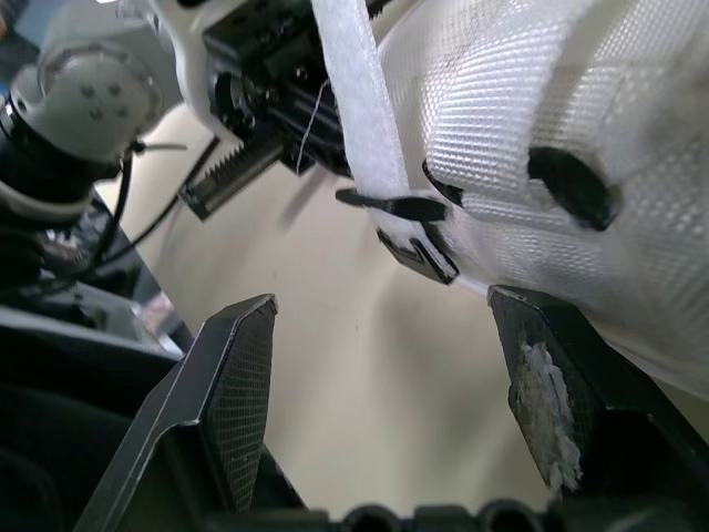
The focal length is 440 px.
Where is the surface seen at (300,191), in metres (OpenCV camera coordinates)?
(-0.028, -0.040, 0.222)

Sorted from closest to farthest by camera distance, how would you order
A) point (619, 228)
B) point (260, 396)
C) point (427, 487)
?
1. point (619, 228)
2. point (260, 396)
3. point (427, 487)

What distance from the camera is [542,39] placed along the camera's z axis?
0.065 metres

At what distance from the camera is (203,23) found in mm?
148

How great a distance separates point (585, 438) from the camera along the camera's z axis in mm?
63

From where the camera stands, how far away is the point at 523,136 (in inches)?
2.59

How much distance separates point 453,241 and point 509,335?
0.080 feet

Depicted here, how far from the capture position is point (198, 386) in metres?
0.065

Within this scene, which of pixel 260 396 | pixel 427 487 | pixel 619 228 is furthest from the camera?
pixel 427 487

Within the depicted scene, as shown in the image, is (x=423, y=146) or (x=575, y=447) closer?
(x=575, y=447)

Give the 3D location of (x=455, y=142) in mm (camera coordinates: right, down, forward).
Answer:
(18, -23, 79)

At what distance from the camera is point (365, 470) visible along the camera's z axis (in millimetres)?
135

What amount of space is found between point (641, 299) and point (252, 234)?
0.201 meters

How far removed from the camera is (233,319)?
80 mm

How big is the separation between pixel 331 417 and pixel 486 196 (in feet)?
0.345

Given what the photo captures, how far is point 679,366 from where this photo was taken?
69 millimetres

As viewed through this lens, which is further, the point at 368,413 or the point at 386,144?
the point at 368,413

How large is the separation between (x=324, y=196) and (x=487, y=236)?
13.1 centimetres

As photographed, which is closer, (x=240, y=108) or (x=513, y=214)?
(x=513, y=214)

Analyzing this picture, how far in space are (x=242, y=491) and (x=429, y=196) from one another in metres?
0.066

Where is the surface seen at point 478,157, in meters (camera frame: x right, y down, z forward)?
(0.021, -0.019, 0.074)

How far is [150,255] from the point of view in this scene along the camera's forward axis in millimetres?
310

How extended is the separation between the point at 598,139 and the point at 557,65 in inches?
0.51
